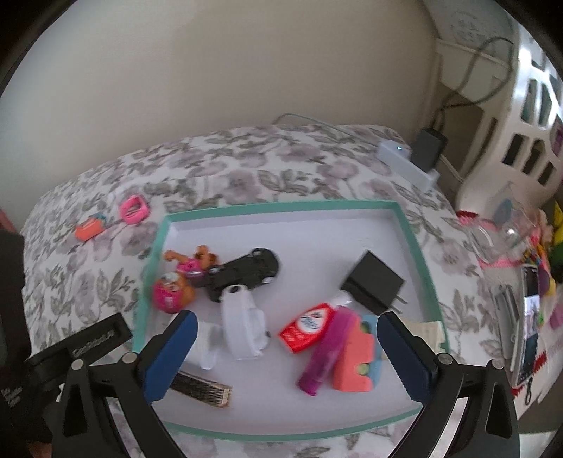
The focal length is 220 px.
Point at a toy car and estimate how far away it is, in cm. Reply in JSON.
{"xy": [255, 269], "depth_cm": 20.0}
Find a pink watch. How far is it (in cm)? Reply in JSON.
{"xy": [133, 210], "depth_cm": 29.3}
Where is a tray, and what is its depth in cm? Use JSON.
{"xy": [317, 240], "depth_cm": 24.5}
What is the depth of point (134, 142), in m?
0.416
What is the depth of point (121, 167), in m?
0.382
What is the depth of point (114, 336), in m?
0.100
